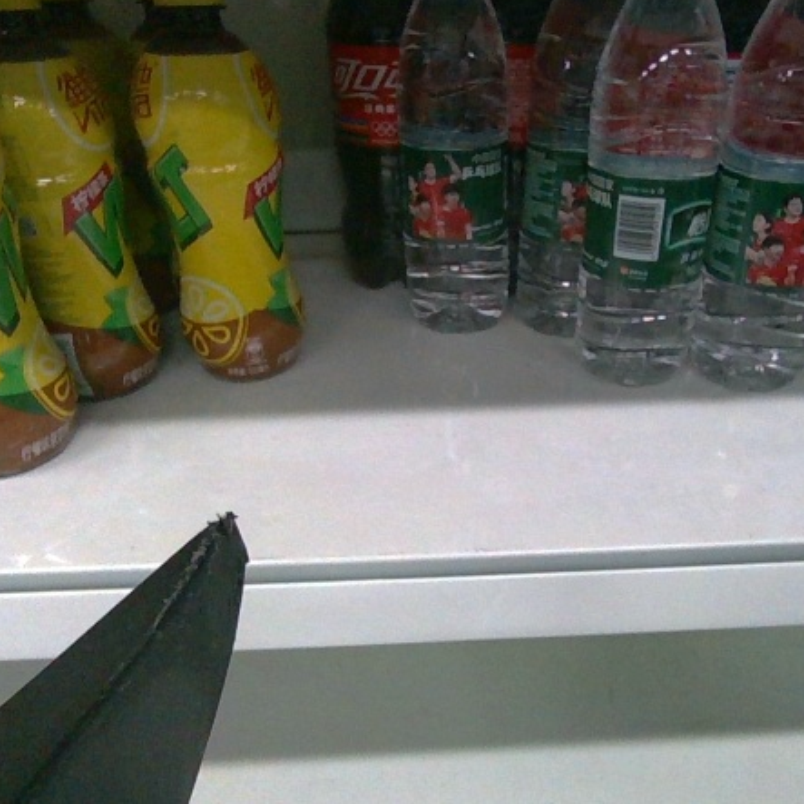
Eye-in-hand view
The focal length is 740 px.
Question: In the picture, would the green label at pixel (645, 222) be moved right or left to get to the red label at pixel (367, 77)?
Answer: Left.

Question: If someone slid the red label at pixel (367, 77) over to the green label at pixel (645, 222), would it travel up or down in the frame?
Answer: Down.

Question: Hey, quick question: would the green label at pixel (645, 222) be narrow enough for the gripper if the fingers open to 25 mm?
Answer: No.

